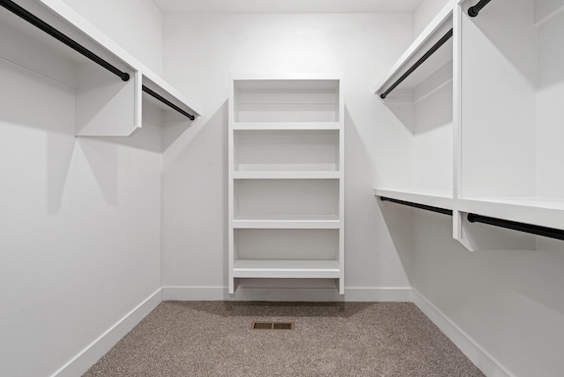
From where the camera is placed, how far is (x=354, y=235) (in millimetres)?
2551

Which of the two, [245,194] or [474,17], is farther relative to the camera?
[245,194]

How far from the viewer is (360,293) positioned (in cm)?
255

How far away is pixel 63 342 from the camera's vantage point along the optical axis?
149 centimetres

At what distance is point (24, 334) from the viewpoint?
4.19ft

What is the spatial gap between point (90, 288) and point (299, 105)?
1.86 meters

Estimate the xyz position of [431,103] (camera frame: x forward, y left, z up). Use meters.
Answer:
(2.20, -1.06, 0.60)

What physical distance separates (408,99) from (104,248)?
239 centimetres

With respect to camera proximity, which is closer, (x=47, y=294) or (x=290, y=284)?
(x=47, y=294)

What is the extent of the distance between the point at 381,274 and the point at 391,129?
119 cm

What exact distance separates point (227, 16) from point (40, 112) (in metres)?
1.72

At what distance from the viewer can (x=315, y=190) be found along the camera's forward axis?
2550mm

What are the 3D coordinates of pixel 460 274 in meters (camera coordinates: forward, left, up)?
(1.85, -1.07, -0.51)

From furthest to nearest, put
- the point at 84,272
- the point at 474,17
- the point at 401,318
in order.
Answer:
the point at 401,318, the point at 84,272, the point at 474,17

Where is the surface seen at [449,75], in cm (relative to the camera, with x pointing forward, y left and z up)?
(189, -103, 69)

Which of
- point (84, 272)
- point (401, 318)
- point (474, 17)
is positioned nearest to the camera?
point (474, 17)

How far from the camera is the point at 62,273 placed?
58.4 inches

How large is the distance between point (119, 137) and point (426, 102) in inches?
83.2

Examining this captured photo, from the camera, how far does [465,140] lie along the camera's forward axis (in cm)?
122

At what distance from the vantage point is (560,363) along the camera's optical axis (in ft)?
3.83

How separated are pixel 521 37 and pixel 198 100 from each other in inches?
83.6

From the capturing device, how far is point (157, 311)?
238 cm

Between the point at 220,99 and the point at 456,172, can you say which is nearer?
the point at 456,172
